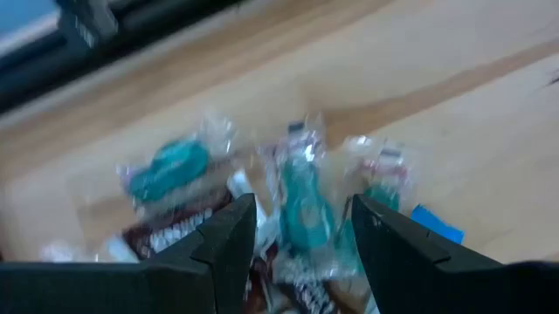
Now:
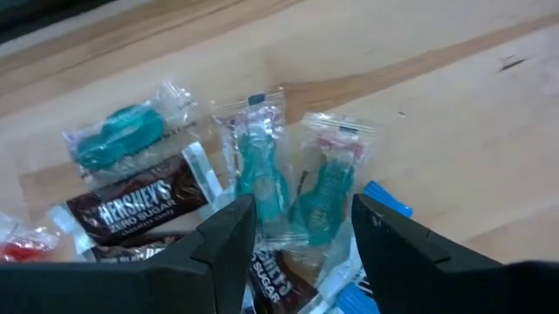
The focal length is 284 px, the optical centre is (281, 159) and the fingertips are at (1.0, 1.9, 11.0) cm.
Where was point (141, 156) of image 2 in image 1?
[188, 187]
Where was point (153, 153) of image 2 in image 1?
[199, 183]
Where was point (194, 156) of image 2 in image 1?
[238, 185]
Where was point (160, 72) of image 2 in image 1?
[204, 106]
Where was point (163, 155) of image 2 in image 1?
[209, 186]
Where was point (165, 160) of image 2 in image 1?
[211, 190]
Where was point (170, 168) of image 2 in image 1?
[216, 197]
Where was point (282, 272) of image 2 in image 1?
[331, 302]
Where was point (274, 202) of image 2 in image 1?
[320, 229]
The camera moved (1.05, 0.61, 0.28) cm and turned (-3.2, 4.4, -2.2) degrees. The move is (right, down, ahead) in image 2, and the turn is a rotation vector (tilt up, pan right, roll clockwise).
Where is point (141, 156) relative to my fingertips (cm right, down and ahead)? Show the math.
Match in image 1: (188, 187)
Lens distortion: small
Corrected for the turn = (188, 187) rotated by (3.2, -4.4, 2.2) degrees = (163, 168)
Disparity in x = 163 - 141 = 22 px
Pixels from centre = 163 - 281 = -118 px
Depth = (focal length * move right - pixels from centre * move ahead) / disparity = (284 * 1.05 - (-118) * 0.28) / 22 = (298.2 - (-33.04)) / 22 = 331.24 / 22 = 15.1 cm
Right of the camera = (x - centre x) * depth / focal length = (141 - 281) * 15.1 / 284 = -7.4 cm
Down from the camera = (y - centre y) * depth / focal length = (156 - 159) * 15.1 / 284 = -0.2 cm
From the fingertips = (right, down, depth) - fingertips = (-7.4, -0.2, 15.1) - (1.0, 1.9, 11.0) = (-8.4, -2.1, 4.1) cm
If I closed now, would that point be between the fingertips? no
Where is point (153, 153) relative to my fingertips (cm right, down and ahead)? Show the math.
Match in image 1: (199, 183)
Lens distortion: small, but the point shifts too little to triangulate reliably
Estimated depth: about 14.4 cm
Right of the camera = (x - centre x) * depth / focal length = (153 - 281) * 14.4 / 284 = -6.5 cm
Down from the camera = (y - centre y) * depth / focal length = (153 - 159) * 14.4 / 284 = -0.3 cm
From the fingertips = (right, down, depth) - fingertips = (-6.5, -0.3, 14.4) - (1.0, 1.9, 11.0) = (-7.5, -2.2, 3.4) cm
If I closed now, would that point be between the fingertips? no
